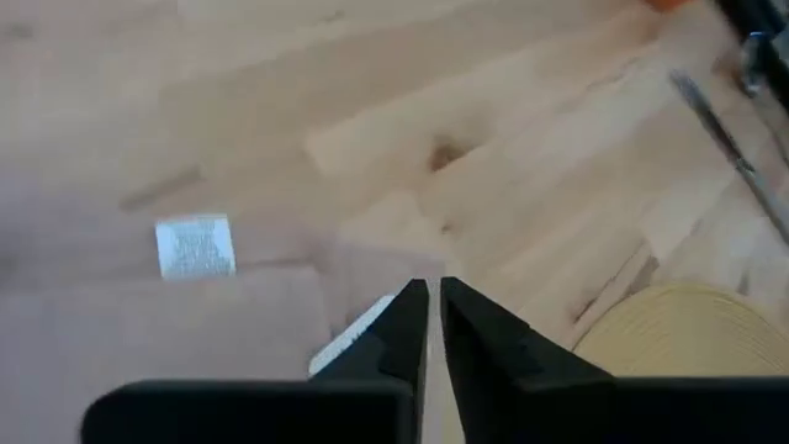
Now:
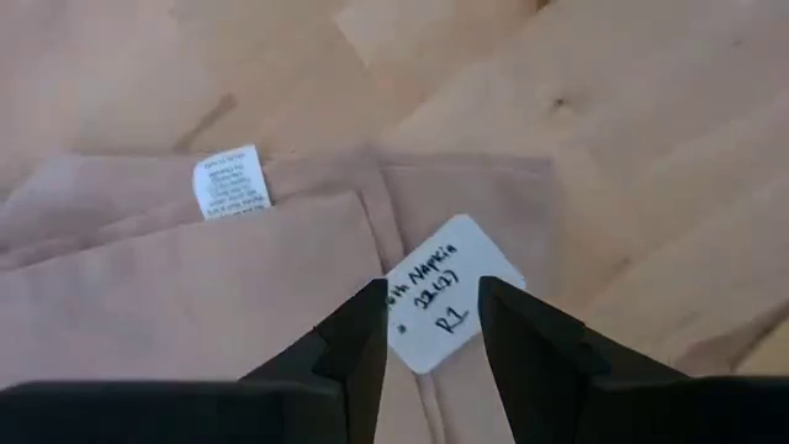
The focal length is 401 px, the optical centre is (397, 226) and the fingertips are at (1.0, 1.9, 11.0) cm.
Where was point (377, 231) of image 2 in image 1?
[327, 301]
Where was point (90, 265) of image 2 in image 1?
out of view
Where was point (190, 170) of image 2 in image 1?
[151, 227]
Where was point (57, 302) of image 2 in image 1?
out of view
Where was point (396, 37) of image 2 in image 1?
[349, 165]
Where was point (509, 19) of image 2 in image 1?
[421, 172]
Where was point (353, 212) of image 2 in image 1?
[311, 284]
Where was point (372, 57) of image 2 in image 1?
[330, 173]
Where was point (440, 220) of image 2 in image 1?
[373, 298]
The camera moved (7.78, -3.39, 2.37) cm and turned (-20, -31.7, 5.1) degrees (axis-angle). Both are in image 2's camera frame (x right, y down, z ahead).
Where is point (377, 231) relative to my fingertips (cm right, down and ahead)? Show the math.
Match in image 1: (327, 301)
Lens distortion: small
Without the rotation = (327, 301) rotated by (20, 31.7, -5.1) degrees = (560, 152)
Disparity in x = 560 − 377 = 183 px
Pixels from centre = 560 − 397 = 163 px
Depth = (focal length × move right − pixels from centre × move ahead) ÷ disparity = (401 × 7.78 − 163 × 2.37) ÷ 183 = (3119.78 − 386.31) ÷ 183 = 2733.47 ÷ 183 = 14.9 cm
Right of the camera = (x − centre x) × depth ÷ focal length = (377 − 397) × 14.9 ÷ 401 = -0.7 cm
Down from the camera = (y − centre y) × depth ÷ focal length = (231 − 226) × 14.9 ÷ 401 = 0.2 cm
Offset = (right, down, depth) − fingertips = (-0.7, 0.2, 14.9) − (1.0, 1.9, 11.0) = (-1.7, -1.7, 3.9) cm
Would the fingertips close on that exact spot? no
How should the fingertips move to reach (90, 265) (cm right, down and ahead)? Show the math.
Match in image 1: out of view, so can't triangulate
Depth by eye ≈ 16.7 cm
Right of the camera ≈ -13.0 cm
Down from the camera ≈ 1.7 cm
Offset = (right, down, depth) − fingertips = (-13.0, 1.7, 16.7) − (1.0, 1.9, 11.0) = (-14.0, -0.2, 5.7) cm
Would the fingertips close on that exact spot? no
